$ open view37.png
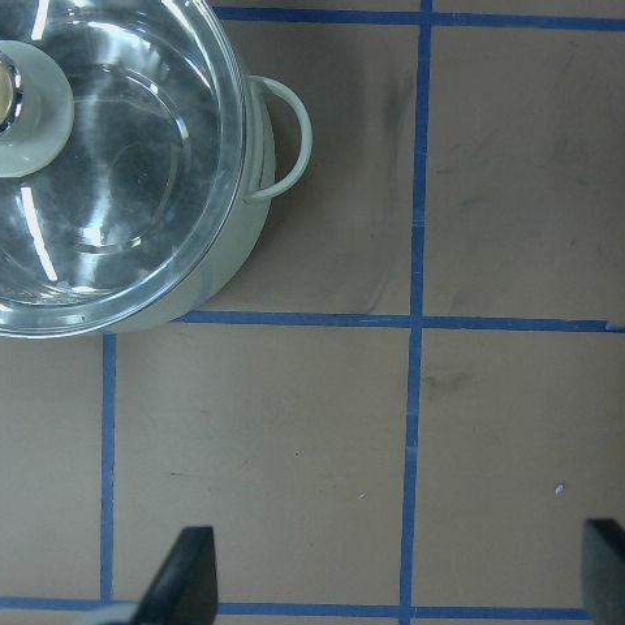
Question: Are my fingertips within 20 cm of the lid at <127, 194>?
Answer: no

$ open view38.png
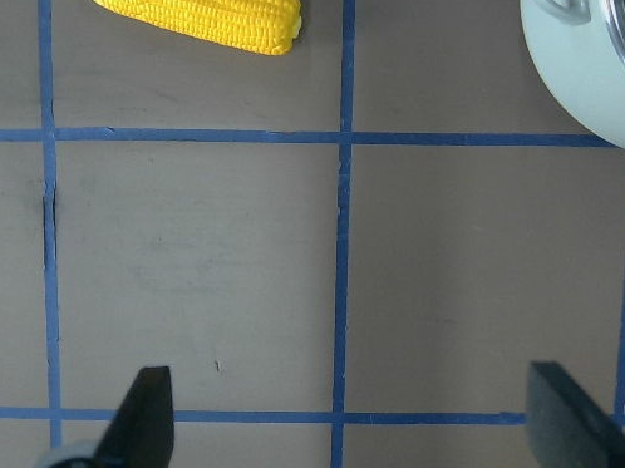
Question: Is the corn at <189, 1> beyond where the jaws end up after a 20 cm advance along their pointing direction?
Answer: yes

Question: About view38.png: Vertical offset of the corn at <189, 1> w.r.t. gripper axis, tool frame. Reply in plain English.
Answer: Roughly 14.9 cm up.

